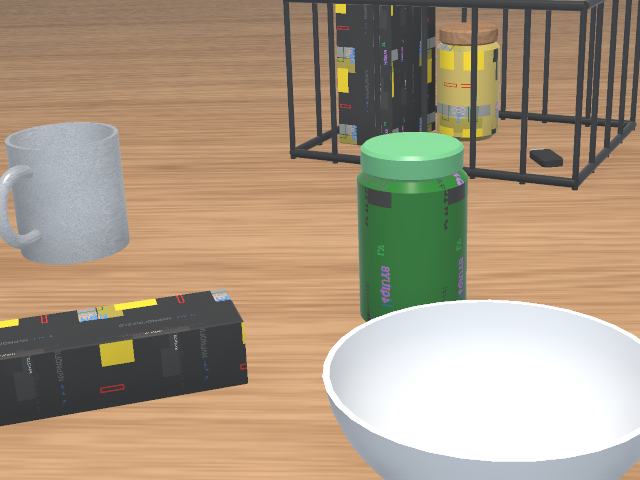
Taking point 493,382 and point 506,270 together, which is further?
point 506,270

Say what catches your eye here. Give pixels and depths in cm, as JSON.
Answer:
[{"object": "plug", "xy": [546, 157], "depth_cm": 93.8}, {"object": "mug", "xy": [65, 193], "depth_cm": 73.1}]

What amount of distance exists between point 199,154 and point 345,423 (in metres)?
0.63

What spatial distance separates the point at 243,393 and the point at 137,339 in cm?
6.5

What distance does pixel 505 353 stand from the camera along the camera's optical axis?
52.1 centimetres

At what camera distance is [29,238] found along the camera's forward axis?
2.407 ft

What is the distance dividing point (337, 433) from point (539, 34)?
1.25 m

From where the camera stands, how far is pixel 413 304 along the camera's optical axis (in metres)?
0.60

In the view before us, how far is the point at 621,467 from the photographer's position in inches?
15.97

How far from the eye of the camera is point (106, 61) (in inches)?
60.99

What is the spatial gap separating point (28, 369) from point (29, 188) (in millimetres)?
240

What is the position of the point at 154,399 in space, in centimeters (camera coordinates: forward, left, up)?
(55.1, 8.9, -8.6)

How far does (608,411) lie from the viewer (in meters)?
0.48

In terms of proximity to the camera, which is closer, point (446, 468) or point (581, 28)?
point (446, 468)

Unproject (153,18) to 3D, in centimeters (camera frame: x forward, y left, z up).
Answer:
(198.2, 32.3, 42.9)

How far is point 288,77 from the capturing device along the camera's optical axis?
967 mm

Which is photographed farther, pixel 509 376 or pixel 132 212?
pixel 132 212

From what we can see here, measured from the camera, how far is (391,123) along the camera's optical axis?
1.00m
